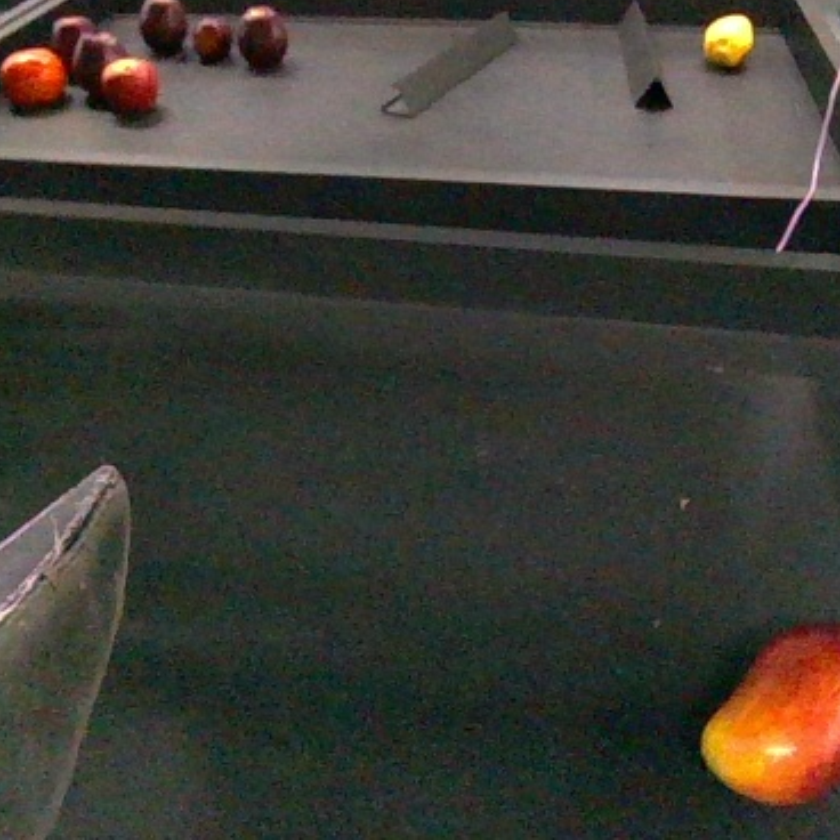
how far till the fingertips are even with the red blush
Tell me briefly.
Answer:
8.2 inches or so.
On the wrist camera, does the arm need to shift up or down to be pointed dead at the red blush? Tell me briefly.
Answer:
That's a move down.
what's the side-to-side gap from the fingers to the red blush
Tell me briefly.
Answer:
I'd say 6.9 inches right.
